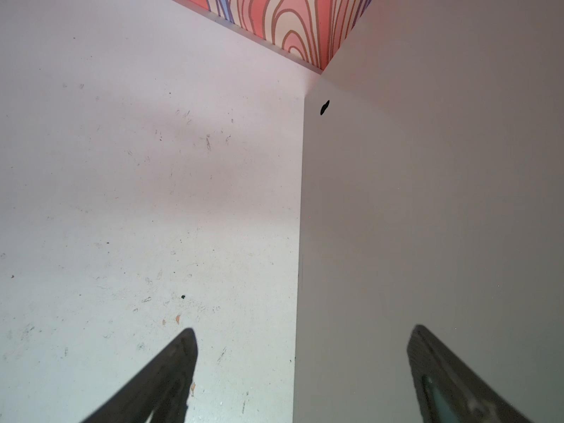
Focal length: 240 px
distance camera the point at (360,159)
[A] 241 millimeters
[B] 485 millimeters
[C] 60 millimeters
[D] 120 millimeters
A
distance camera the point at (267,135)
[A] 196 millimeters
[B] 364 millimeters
B
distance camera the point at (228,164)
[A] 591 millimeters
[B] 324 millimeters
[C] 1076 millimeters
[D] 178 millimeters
B
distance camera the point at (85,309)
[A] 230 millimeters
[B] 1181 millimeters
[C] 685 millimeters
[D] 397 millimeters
A
